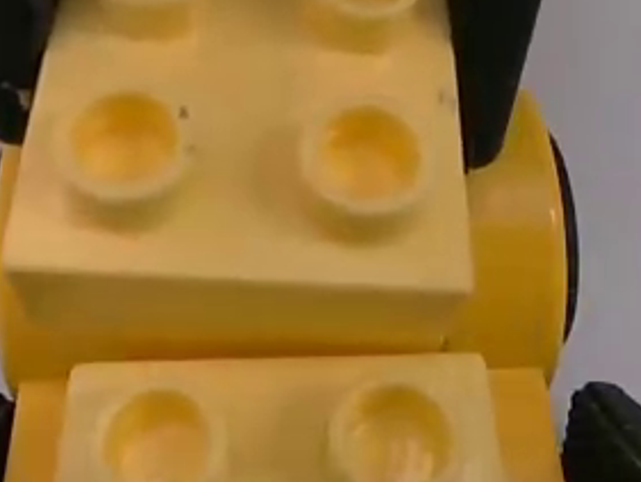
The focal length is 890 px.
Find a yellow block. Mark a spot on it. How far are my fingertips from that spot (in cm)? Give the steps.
Where the fingertips would meet: pixel (300, 439), depth ~ 9.5 cm
Yellow block: pixel (242, 170), depth ~ 6.7 cm
Ahead = object depth - fingertip depth = 6.7 - 9.5 = -2.8 cm
Right of the fingertips ~ -0.4 cm
Down from the fingertips ~ -3.0 cm
Distance = sqrt(ahead**2 + right**2 + down**2) = sqrt((-2.8)**2 + (-0.4)**2 + (-3.0)**2) = 4.1 cm
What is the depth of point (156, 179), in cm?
6.4
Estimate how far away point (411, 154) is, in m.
0.067
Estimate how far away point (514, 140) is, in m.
0.089
